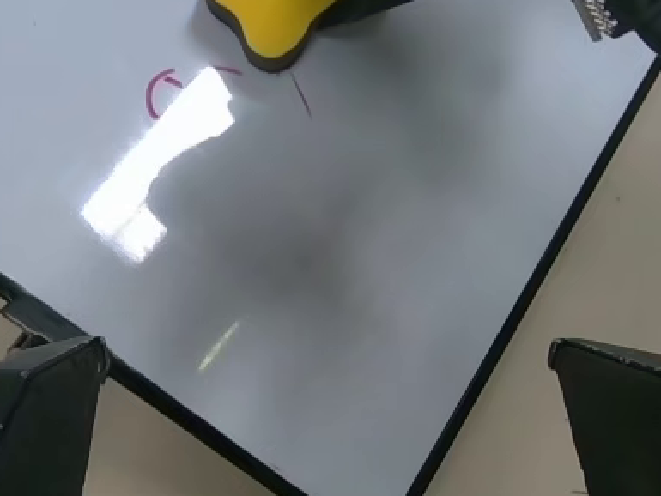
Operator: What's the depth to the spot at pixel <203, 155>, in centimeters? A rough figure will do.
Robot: I'd estimate 18 centimeters.
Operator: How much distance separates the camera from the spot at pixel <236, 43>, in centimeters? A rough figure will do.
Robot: Roughly 19 centimeters.
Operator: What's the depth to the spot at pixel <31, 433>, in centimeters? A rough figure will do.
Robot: Around 7 centimeters.
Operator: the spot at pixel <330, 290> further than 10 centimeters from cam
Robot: yes
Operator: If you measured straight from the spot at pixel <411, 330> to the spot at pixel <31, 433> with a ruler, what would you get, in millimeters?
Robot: The distance is about 134 millimeters.
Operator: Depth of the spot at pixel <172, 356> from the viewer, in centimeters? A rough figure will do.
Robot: Maybe 17 centimeters.
